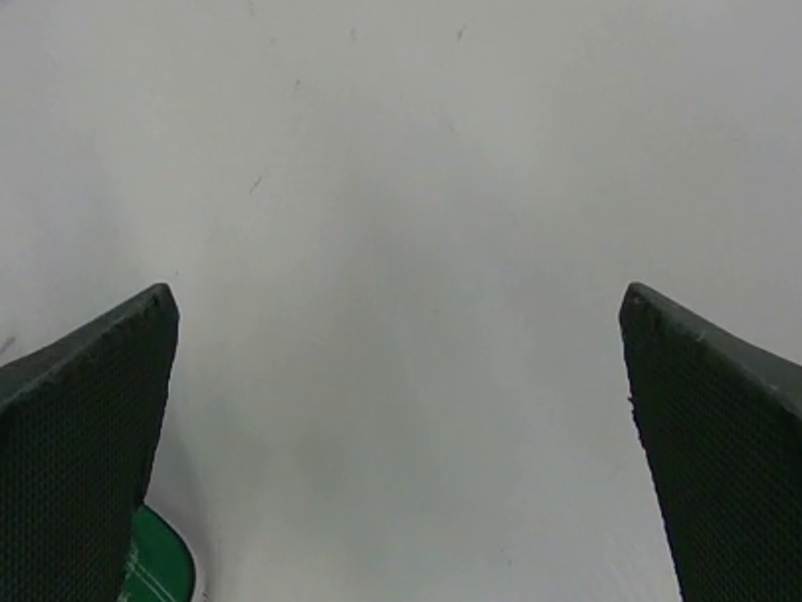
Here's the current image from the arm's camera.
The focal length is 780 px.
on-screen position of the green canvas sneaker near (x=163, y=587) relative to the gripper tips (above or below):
below
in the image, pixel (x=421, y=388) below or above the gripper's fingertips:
below
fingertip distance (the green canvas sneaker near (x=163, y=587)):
0.23 meters
